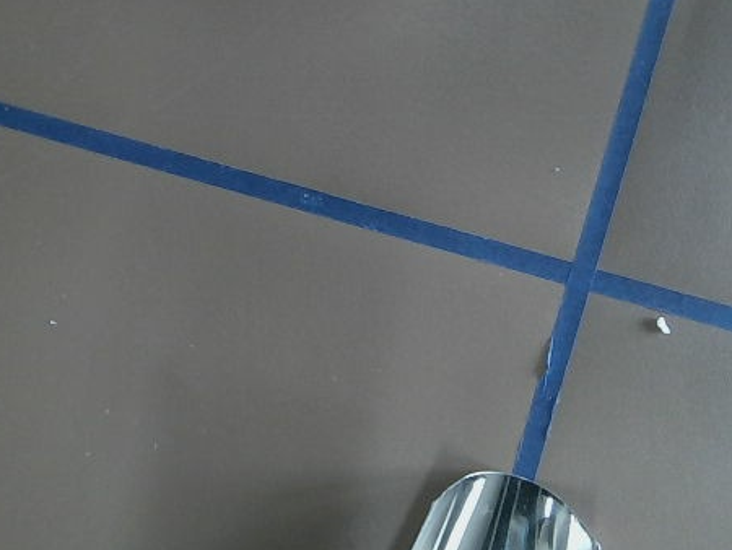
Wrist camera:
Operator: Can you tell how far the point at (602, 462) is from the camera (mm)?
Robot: 317mm
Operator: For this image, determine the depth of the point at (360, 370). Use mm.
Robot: 326mm
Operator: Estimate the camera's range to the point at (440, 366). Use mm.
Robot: 324mm
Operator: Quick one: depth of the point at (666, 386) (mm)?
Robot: 317mm
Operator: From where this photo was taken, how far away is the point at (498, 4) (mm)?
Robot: 327mm
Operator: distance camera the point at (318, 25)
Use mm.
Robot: 333mm
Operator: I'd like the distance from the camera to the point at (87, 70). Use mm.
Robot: 339mm
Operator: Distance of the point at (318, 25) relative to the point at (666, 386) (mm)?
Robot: 217mm
